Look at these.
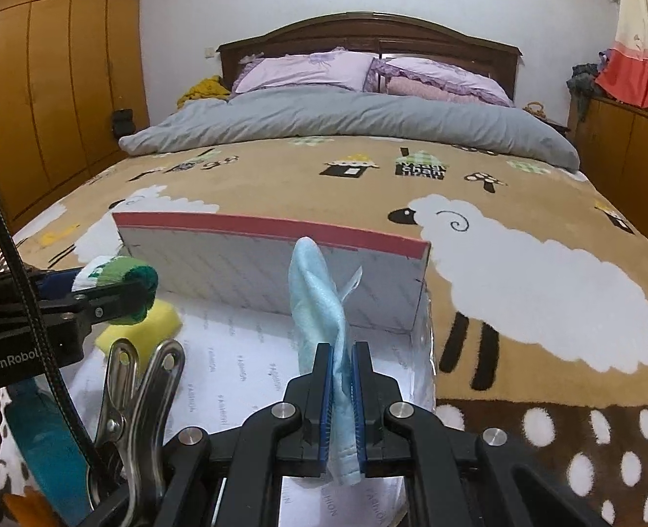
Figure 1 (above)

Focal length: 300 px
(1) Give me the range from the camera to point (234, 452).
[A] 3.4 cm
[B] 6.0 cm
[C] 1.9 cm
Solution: B
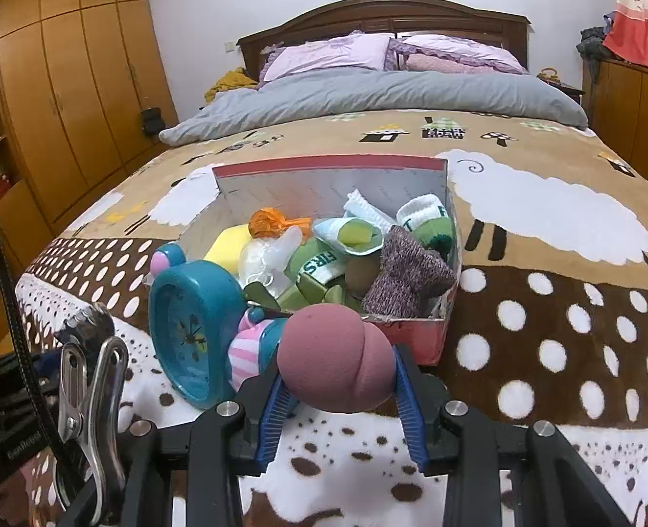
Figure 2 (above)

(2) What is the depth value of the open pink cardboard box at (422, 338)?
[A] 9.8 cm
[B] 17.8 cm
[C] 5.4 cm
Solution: B
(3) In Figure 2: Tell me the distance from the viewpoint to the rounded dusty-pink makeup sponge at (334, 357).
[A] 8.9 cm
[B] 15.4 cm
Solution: A
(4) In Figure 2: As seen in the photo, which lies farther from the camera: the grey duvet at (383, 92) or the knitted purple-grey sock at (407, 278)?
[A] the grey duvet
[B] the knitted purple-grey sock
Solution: A
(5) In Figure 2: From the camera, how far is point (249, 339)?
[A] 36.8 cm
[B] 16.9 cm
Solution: B
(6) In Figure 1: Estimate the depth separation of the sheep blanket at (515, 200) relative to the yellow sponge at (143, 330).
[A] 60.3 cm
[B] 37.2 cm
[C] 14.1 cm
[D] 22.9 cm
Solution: D
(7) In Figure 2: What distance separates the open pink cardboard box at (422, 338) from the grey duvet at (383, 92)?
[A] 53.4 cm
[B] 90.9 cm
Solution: B
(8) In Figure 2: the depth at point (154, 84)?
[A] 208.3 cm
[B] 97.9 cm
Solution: A
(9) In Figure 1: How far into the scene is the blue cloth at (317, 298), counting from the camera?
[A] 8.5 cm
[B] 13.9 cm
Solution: B
